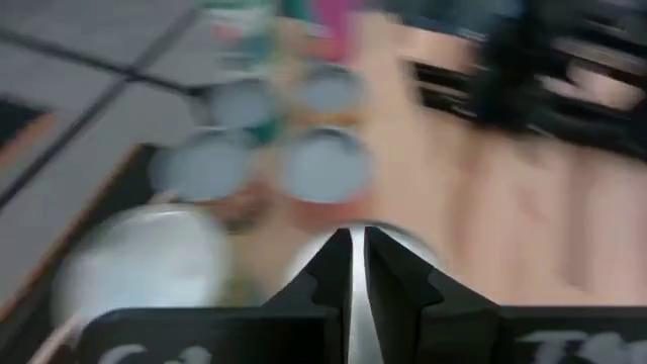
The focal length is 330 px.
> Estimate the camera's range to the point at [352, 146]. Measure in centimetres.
23.2 cm
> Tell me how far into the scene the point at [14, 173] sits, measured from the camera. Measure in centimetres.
152.1 cm
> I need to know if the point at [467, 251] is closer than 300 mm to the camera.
no
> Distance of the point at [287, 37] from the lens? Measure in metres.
0.376 m
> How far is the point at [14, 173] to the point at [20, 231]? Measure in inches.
13.5 in
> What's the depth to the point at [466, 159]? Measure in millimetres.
451 mm
